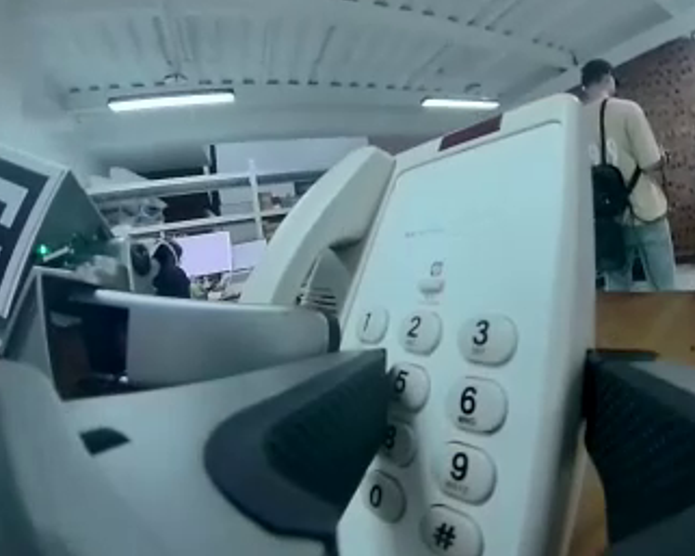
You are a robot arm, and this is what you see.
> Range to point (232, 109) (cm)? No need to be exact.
Approximately 351 cm.
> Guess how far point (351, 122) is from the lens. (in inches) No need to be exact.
Approximately 150 in.
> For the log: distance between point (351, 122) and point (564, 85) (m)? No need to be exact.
Approximately 2.77 m.
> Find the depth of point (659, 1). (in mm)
Approximately 1201 mm.
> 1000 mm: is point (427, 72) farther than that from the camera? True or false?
True.
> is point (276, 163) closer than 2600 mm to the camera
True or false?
False.
